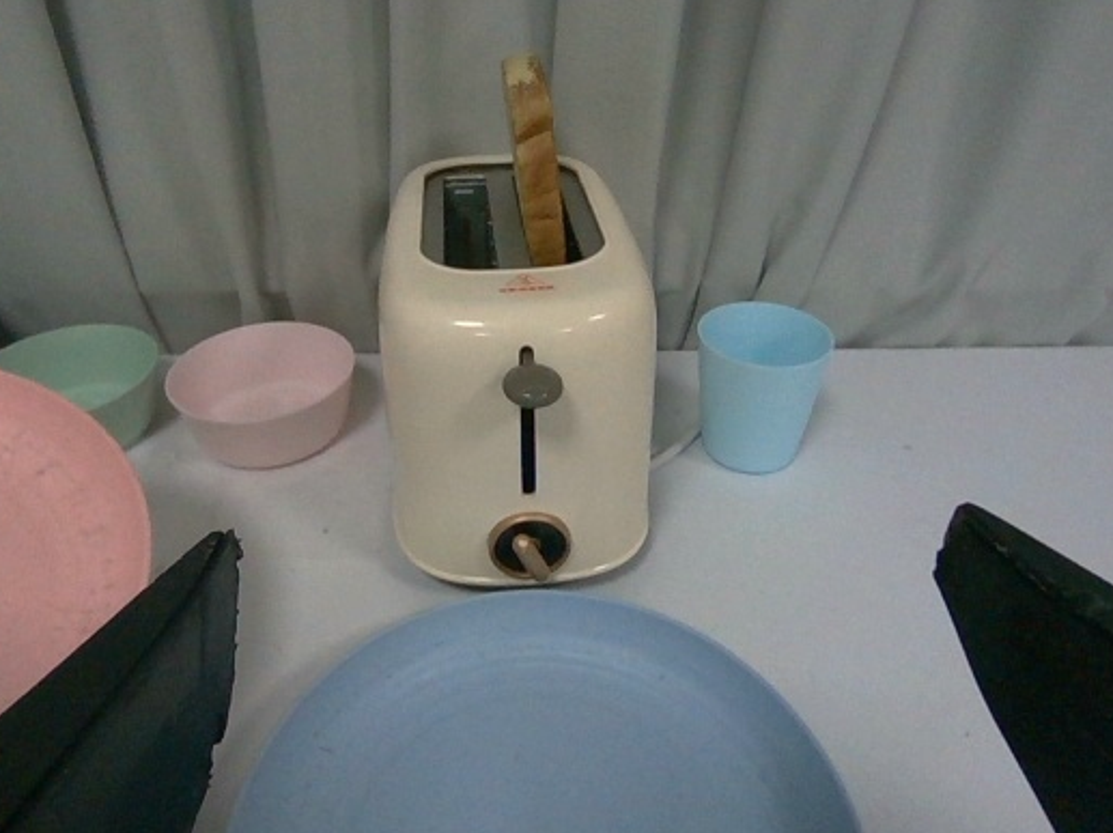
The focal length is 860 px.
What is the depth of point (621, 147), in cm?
50.1
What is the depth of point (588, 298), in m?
0.356
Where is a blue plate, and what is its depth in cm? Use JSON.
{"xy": [539, 730], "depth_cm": 35.1}
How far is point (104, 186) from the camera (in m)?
0.538
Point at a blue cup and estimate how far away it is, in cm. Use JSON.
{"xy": [763, 382], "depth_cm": 45.2}
